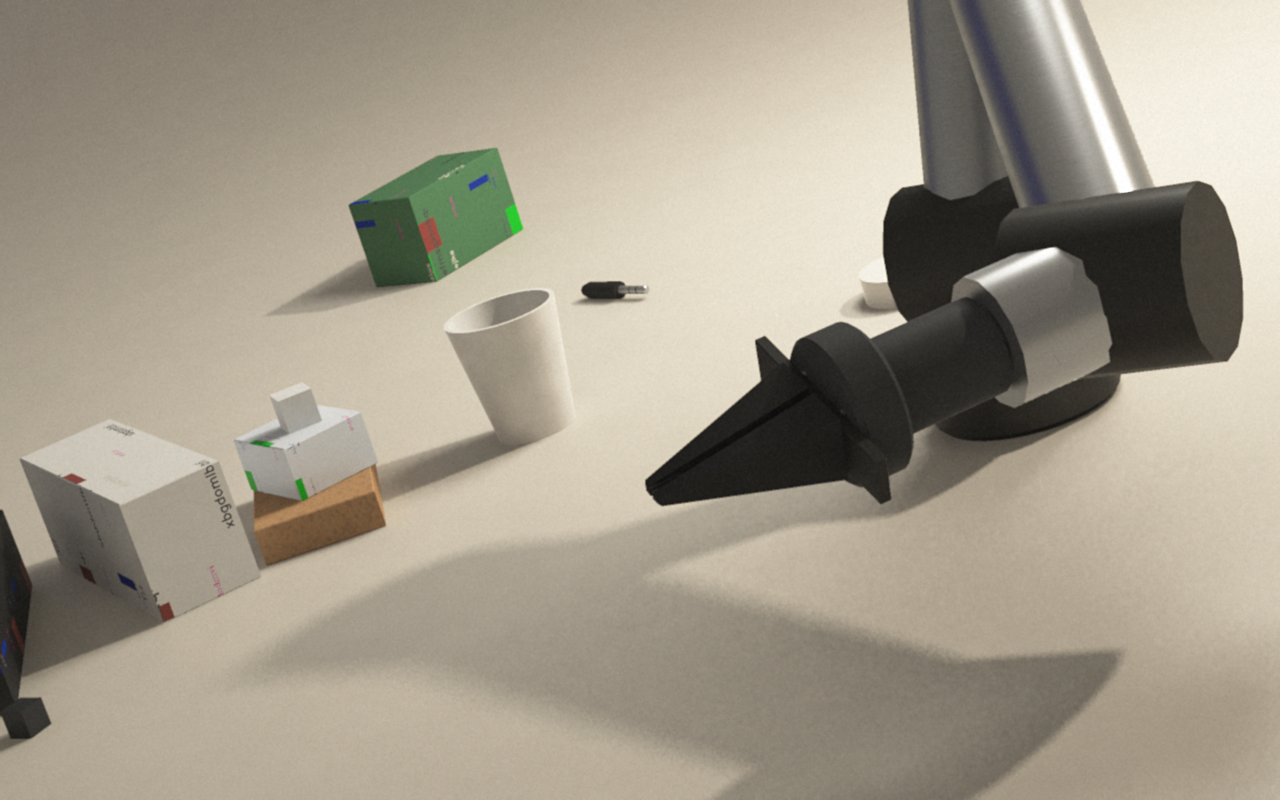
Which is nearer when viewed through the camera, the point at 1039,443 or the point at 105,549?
the point at 1039,443

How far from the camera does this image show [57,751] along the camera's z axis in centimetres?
149.5

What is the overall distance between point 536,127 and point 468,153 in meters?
0.418

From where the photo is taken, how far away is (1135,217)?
3.978 feet

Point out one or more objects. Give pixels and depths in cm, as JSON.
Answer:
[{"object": "block", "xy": [25, 718], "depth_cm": 152.3}, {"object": "plug", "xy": [611, 289], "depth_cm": 202.5}]

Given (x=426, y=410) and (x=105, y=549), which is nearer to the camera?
(x=105, y=549)

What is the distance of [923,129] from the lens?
152.5 centimetres

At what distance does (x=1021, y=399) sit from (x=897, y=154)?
990mm

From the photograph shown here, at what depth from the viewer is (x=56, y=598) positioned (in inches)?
69.01

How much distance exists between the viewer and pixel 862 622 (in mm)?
1334

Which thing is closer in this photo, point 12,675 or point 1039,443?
point 1039,443

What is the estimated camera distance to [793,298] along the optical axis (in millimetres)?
1896

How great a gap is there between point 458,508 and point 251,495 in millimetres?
216

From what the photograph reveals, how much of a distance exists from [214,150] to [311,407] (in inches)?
59.19

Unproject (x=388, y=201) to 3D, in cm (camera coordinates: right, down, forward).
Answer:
(-20.6, -16.2, 224.2)

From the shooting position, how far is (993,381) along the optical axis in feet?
3.970

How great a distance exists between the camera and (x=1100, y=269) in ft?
3.972

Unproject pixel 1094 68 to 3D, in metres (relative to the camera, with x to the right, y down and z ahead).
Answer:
(0.220, -0.160, 1.326)
